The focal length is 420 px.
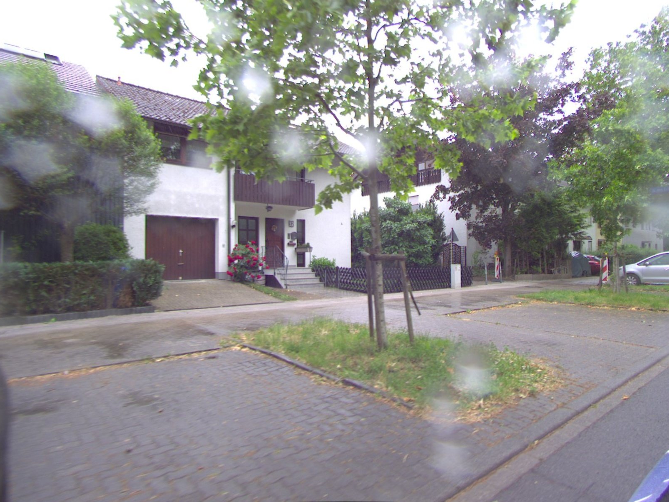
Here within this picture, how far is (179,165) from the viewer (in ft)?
47.1

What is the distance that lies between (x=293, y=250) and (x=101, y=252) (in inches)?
334

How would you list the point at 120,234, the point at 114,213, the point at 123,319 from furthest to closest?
the point at 120,234 > the point at 114,213 > the point at 123,319

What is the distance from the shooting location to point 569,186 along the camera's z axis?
1313cm

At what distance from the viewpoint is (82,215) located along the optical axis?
1059cm

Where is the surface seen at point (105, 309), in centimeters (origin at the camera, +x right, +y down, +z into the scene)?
(-510, 126, 944)

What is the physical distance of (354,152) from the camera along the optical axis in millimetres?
7041

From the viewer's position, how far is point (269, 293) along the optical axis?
13.4m

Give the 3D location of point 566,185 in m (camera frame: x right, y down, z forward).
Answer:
(7.55, -2.06, 13.25)

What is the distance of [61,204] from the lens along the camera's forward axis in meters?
10.2

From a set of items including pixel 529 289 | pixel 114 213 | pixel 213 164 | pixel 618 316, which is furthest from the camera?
pixel 529 289

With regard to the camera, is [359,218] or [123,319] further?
[359,218]

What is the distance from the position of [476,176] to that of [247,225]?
12.2 meters

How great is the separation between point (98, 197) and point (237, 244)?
6.85m

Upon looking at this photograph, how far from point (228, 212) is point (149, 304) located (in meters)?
5.81

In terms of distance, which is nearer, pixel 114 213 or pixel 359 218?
pixel 114 213

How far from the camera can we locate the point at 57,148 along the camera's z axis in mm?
9480

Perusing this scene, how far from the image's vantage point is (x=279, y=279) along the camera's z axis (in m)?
16.5

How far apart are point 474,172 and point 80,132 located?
1671 centimetres

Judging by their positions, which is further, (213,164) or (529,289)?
(529,289)

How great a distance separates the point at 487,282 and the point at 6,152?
1830cm

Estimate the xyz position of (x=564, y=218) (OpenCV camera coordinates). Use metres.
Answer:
(13.09, -1.81, 23.19)

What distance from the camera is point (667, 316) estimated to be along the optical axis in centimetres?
951
